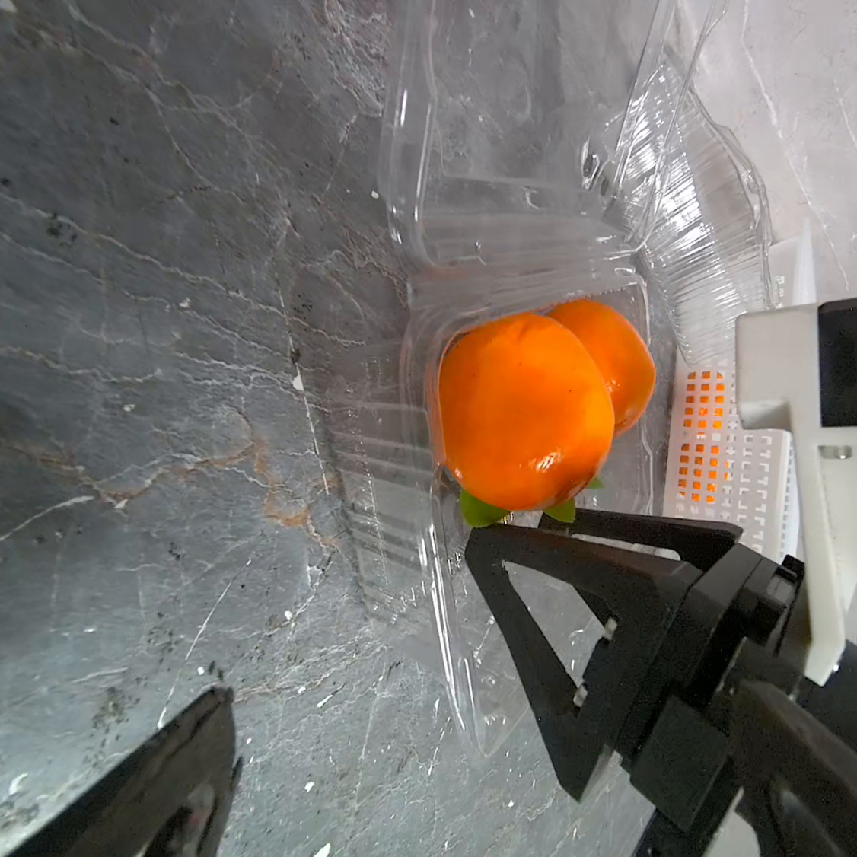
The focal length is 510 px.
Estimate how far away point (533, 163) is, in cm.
26.1
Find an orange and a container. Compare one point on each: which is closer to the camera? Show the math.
Orange: at (524, 391), depth ≈ 16.5 cm
Container: at (499, 125), depth ≈ 23.5 cm
Depths: 16.5 < 23.5
Closer to the camera: orange
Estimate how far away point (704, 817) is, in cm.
12.3
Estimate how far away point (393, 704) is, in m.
0.20
